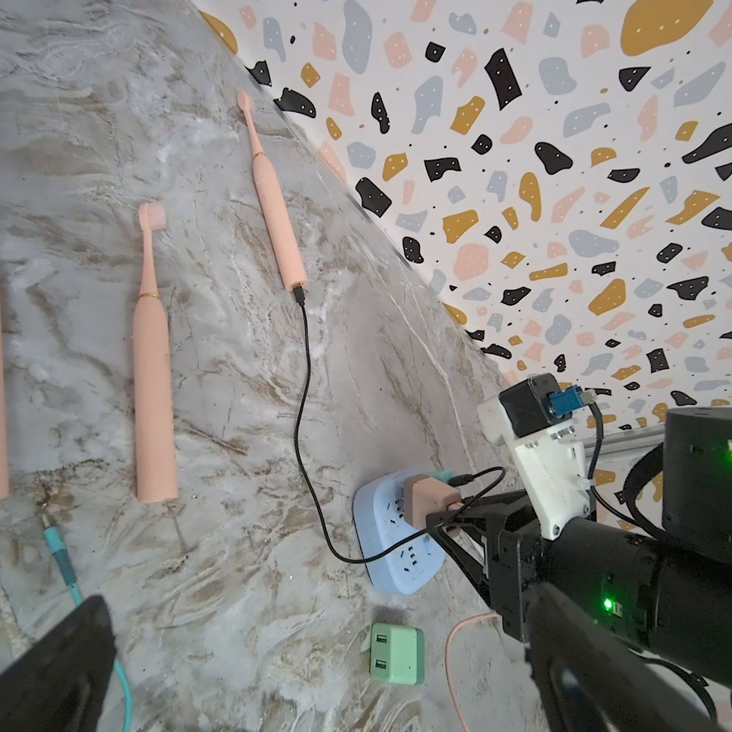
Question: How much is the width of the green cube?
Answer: 1.9 in

